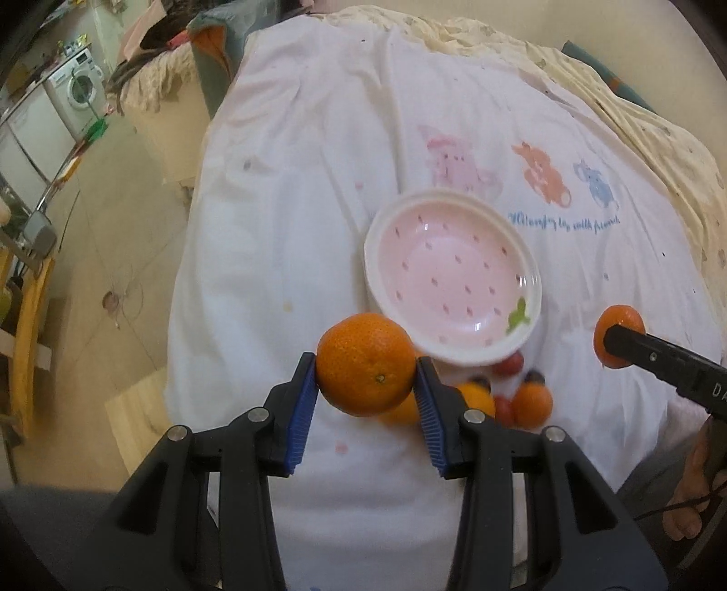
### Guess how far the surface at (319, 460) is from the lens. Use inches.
About 7.5 inches

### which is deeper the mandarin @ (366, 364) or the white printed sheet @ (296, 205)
The white printed sheet

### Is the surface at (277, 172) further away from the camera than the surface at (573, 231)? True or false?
False

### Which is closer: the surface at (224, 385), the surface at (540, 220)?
The surface at (224, 385)

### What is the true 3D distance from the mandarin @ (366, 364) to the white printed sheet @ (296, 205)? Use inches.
About 8.9 inches

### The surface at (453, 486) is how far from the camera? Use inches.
About 7.5 inches

